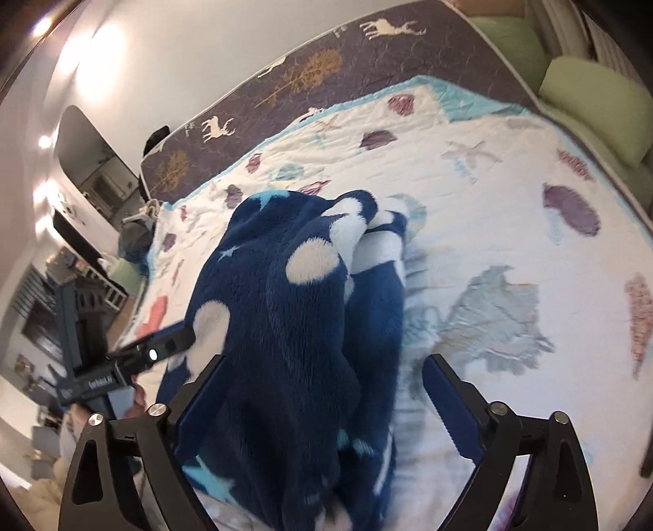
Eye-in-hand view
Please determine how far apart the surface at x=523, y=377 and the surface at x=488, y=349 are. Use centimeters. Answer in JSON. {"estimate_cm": 4.5}
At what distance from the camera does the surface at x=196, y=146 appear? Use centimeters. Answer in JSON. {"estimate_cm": 108.5}
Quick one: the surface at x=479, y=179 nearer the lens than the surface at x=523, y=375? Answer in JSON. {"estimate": false}
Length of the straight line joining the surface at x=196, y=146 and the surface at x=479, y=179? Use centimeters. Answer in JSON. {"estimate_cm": 136.4}
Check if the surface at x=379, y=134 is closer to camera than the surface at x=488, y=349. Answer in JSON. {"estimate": false}
